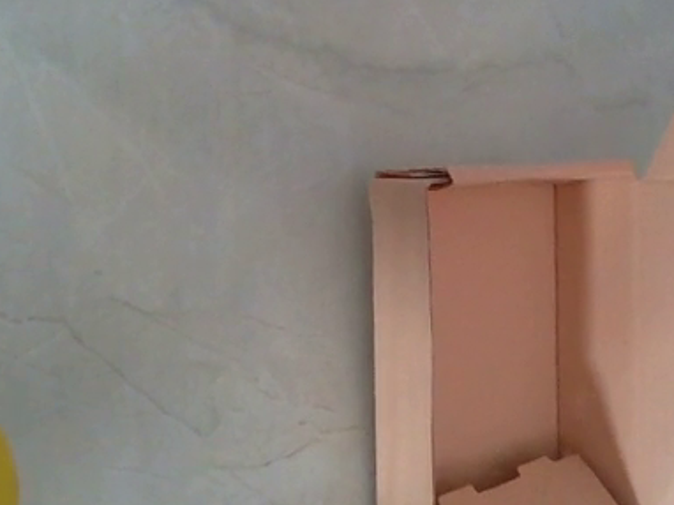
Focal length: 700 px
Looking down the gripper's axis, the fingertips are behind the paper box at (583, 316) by 0.183 m.
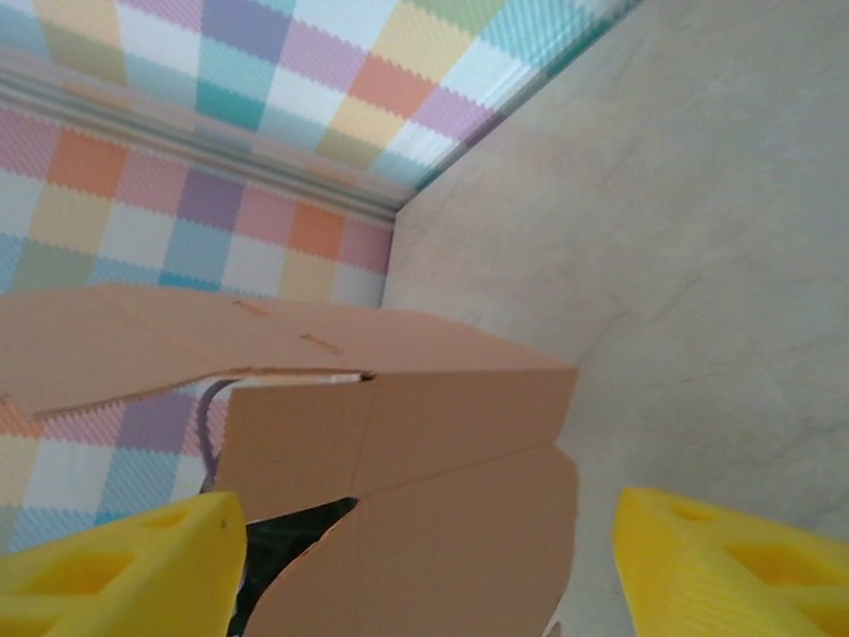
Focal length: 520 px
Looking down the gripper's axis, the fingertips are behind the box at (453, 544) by 0.069 m.
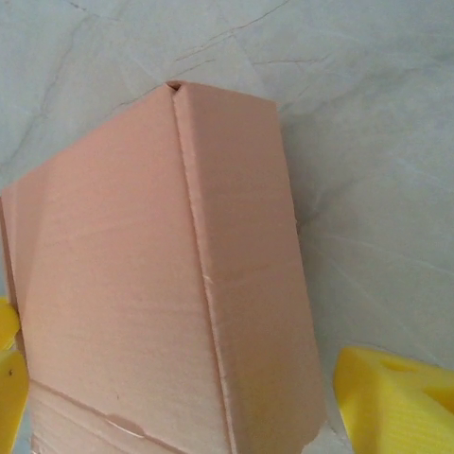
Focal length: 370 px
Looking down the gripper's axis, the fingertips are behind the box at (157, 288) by 0.014 m.
